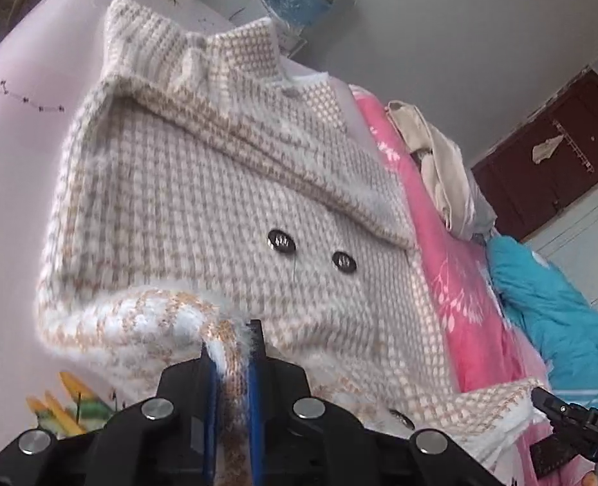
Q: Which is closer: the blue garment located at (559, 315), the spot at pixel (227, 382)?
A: the spot at pixel (227, 382)
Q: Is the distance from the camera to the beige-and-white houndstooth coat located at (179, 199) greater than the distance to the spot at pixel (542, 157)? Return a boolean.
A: false
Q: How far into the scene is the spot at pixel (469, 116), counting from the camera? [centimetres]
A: around 271.9 centimetres
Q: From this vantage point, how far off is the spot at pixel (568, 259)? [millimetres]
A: around 2421 millimetres
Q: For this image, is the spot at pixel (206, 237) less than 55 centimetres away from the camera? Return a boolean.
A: true
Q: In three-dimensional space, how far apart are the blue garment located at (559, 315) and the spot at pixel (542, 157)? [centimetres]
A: around 245.2 centimetres
